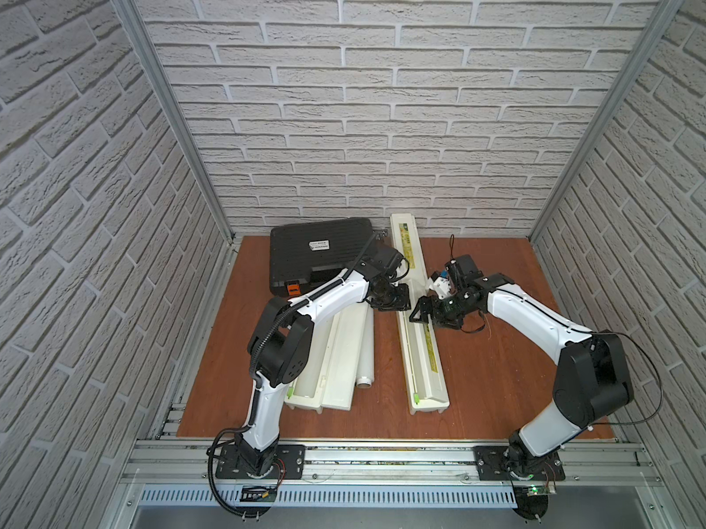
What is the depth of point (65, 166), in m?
0.573
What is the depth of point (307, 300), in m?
0.554
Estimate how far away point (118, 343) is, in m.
0.710
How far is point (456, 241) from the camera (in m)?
1.235
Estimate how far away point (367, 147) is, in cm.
99.8
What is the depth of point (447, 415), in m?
0.827
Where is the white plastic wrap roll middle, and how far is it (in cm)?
(366, 374), 84.8 cm
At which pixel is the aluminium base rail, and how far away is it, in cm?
(339, 472), 74.4 cm
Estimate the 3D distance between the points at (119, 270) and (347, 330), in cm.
56.1
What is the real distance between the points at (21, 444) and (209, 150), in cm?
81.8
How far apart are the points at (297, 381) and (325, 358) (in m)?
0.091
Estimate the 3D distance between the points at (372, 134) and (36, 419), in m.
0.974
